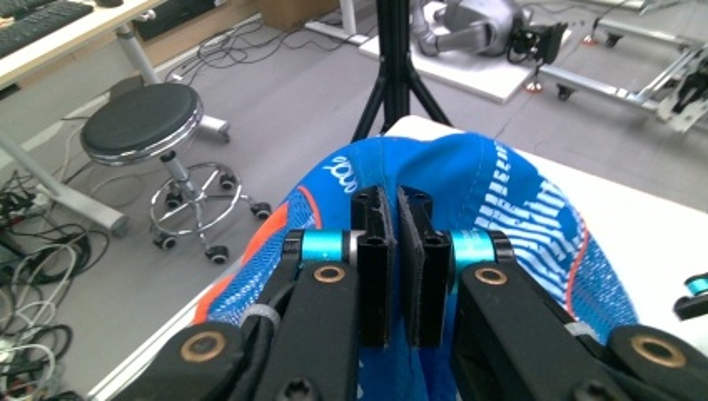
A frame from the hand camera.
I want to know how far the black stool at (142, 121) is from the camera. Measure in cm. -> Approx. 93.9 centimeters
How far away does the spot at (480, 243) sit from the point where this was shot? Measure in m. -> Approx. 0.084 meters
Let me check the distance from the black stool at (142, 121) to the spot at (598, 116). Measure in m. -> Approx. 1.655 meters
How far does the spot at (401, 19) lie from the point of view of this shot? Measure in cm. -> Approx. 111.5 centimeters
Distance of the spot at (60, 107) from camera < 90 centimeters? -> No
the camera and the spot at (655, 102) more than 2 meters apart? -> No
